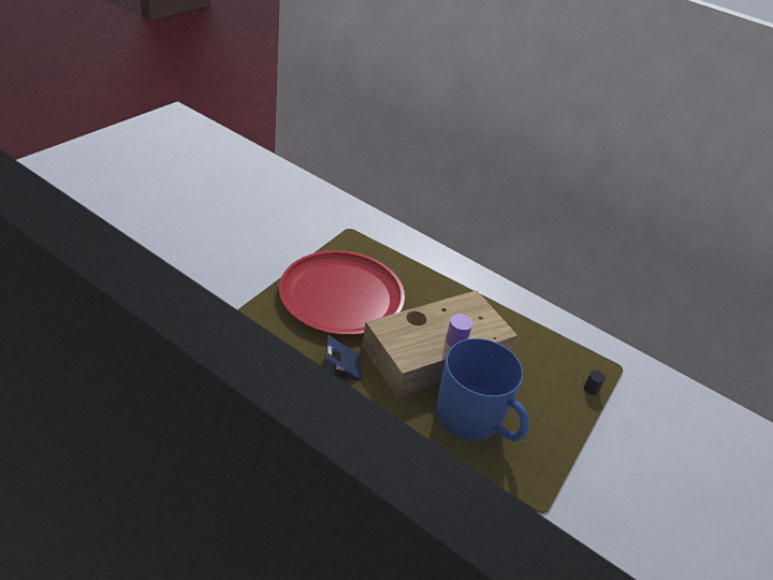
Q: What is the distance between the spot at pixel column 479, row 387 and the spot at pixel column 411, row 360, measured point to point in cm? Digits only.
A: 10.0
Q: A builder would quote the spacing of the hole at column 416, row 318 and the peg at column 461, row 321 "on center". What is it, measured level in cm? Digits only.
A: 6.1
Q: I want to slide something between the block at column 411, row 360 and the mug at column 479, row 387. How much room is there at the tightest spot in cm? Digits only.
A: 1.3
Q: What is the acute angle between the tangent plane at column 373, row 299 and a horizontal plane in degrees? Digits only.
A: 0
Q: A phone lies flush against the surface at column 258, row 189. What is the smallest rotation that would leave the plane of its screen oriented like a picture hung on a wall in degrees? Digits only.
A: 90
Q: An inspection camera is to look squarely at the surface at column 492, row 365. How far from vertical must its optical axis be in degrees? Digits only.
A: 87
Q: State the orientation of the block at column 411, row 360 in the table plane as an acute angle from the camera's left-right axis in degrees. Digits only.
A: 29
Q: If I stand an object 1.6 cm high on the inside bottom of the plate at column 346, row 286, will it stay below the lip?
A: No.
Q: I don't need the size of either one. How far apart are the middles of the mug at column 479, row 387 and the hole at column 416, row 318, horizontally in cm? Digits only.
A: 13.4
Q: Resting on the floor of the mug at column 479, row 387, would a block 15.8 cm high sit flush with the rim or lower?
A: No.
